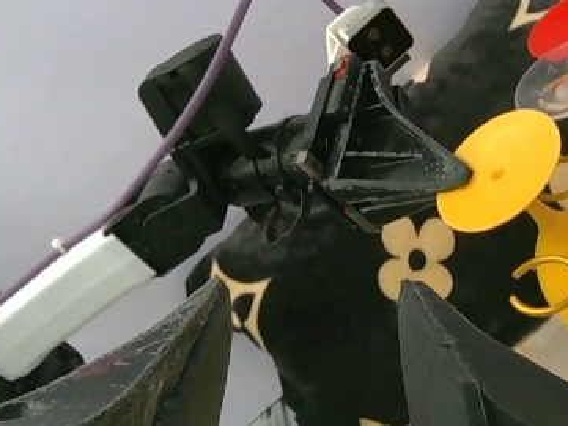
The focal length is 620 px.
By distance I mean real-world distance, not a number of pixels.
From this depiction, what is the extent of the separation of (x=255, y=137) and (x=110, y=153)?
0.443m

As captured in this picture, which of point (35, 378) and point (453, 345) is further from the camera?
point (35, 378)

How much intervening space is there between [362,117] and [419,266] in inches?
13.08

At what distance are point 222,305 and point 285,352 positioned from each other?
644mm

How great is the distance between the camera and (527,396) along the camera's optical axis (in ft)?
0.249

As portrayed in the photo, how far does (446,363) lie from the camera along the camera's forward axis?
91 mm

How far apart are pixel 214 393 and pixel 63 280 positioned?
0.403 metres

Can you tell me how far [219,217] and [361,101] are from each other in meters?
0.140

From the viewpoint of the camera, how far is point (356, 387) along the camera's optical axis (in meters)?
0.740

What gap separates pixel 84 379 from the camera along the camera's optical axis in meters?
0.090

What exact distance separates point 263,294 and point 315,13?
1.199 ft

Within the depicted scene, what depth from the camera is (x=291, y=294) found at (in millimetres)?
741

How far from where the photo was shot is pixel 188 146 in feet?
1.455

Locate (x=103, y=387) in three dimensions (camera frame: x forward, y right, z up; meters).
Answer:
(0.085, -0.024, -0.024)

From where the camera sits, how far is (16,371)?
0.534 metres

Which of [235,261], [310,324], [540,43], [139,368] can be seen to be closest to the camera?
[139,368]

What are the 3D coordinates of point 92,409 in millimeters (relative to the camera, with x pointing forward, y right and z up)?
(76, -23, -23)

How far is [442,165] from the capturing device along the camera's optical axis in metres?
0.338

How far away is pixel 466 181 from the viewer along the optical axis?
32.7 cm

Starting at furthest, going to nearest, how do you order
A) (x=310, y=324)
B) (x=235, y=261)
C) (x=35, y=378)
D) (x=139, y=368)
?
(x=235, y=261), (x=310, y=324), (x=35, y=378), (x=139, y=368)

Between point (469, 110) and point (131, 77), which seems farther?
point (131, 77)

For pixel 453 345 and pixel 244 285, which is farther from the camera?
pixel 244 285

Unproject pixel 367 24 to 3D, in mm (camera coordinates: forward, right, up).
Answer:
(417, 57, 129)
